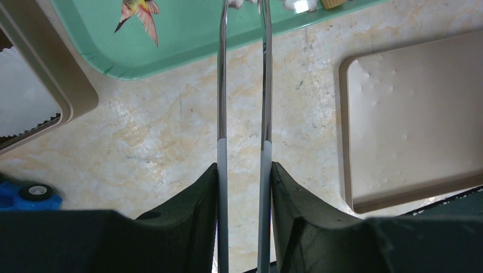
Q1. Scanning the photo from its right edge to its left, does the centre come after or before the blue toy car at x=32, y=197?
A1. Before.

Q2. Which direction in the camera image, left or right, would you advise sending the gripper so it ends up farther from the blue toy car at x=32, y=197?
A2. Right.

